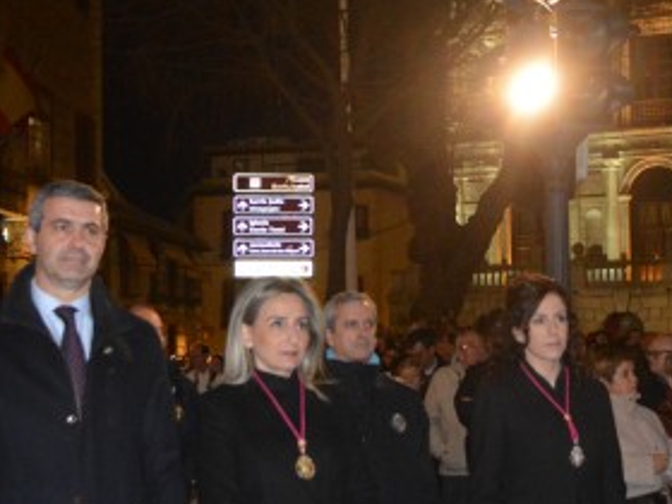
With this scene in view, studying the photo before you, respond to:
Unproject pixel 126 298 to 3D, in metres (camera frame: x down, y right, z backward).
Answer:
(1.06, -4.63, -31.04)

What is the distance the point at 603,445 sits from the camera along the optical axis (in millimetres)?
5105

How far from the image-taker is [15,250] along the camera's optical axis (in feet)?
79.0

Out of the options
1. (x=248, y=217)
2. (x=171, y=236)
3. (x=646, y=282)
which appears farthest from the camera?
(x=646, y=282)

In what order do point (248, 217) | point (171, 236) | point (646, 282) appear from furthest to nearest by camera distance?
point (646, 282)
point (171, 236)
point (248, 217)

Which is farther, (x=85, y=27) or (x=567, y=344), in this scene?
(x=85, y=27)

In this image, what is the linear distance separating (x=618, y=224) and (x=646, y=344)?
46.5 m

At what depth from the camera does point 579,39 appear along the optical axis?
929 cm

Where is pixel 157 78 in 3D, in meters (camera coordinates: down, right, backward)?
(-2.54, -2.61, -20.77)

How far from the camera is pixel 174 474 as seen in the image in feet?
14.6

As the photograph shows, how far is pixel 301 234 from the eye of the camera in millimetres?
12207

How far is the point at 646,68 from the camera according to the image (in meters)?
57.2

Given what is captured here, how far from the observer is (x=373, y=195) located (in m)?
62.0

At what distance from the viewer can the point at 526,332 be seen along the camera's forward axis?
517 cm

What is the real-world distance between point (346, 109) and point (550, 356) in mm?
13618

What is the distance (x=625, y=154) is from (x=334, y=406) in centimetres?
5320

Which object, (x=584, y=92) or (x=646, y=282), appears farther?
(x=646, y=282)

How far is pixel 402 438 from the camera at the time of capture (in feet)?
21.3

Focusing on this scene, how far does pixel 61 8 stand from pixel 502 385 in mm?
23640

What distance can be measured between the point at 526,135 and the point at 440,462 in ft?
10.4

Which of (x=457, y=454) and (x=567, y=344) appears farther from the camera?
(x=457, y=454)

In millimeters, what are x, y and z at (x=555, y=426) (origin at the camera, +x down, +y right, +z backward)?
(640, 809, -5030)

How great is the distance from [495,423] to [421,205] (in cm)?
1670
